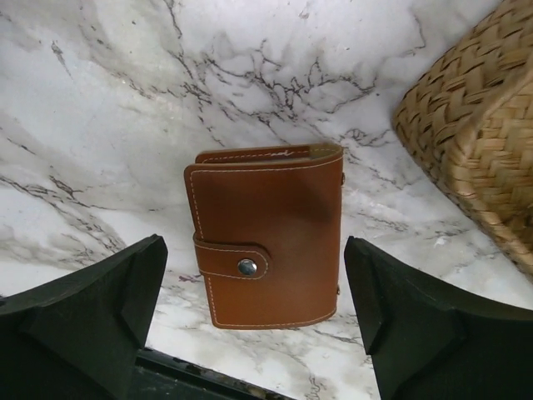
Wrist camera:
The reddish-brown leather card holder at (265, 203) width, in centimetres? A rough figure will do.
Close to 7cm.

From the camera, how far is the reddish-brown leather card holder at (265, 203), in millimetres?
151mm.

